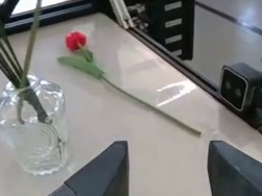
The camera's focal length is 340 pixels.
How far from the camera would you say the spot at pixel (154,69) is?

52.3cm

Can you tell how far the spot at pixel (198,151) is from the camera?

36.8cm

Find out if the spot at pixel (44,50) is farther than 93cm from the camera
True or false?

false

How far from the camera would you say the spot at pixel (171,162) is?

35.9cm

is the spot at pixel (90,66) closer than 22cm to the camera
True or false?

false

